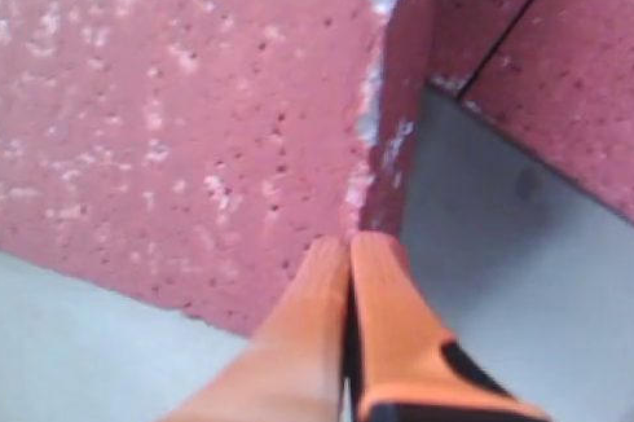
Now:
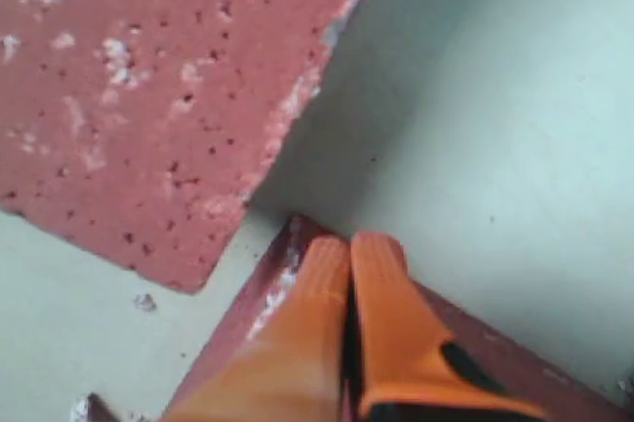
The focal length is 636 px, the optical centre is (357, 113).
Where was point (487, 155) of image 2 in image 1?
hidden
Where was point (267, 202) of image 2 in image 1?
hidden
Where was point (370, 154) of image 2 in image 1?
hidden
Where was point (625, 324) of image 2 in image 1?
out of view
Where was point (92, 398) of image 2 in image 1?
out of view
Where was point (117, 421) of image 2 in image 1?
out of view
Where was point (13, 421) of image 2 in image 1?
out of view
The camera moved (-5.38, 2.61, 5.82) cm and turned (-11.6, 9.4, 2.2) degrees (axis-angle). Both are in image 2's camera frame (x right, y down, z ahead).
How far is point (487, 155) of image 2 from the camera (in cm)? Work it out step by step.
Same point in image 1: hidden, so can't triangulate
Estimated depth ≈ 17.0 cm
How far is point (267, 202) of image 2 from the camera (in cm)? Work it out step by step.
Same point in image 1: hidden, so can't triangulate
Estimated depth ≈ 17.2 cm
